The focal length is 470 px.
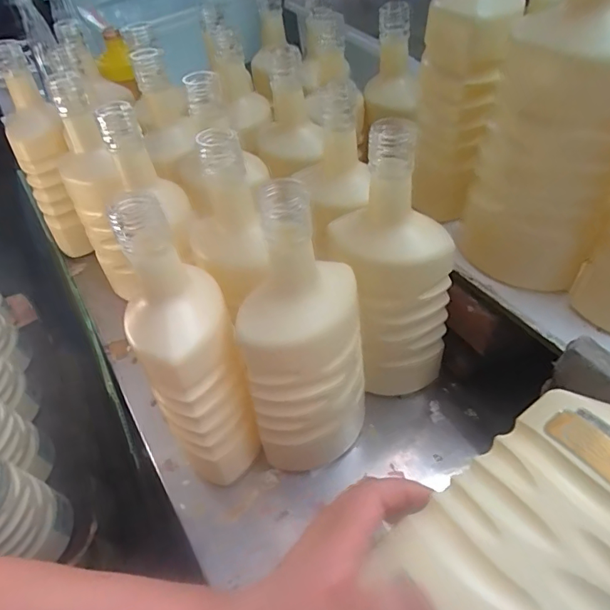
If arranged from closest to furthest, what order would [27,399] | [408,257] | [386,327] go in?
[408,257], [386,327], [27,399]

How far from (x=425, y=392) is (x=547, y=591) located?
9.74 inches

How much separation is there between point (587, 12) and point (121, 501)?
34.90 inches

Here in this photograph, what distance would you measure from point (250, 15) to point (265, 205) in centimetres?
73.7

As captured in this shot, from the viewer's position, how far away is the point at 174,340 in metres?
0.291

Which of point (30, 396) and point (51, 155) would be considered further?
point (30, 396)

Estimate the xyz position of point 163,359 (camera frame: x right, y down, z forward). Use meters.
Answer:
(-0.089, 0.034, 0.291)

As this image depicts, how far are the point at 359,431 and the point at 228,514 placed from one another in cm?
13.2

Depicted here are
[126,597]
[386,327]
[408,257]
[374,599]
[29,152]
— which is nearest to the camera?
[374,599]

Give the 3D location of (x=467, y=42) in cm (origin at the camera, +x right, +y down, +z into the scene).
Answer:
(11.5, -18.5, 32.9)

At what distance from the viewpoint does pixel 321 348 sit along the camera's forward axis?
0.308 metres

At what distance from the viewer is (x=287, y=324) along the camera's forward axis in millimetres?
295

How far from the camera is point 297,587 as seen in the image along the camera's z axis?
0.249m

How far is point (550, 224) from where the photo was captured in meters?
0.334

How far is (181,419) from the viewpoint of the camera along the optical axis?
1.096ft

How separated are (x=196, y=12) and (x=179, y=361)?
72.0 cm

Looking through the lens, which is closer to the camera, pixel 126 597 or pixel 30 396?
pixel 126 597

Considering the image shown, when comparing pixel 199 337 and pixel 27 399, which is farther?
pixel 27 399

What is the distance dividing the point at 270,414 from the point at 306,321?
91 mm

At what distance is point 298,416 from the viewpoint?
1.133ft

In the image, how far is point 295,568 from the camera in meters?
0.258

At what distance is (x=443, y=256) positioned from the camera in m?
0.344

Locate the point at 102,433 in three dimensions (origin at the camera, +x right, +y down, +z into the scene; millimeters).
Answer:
(-374, 238, 859)
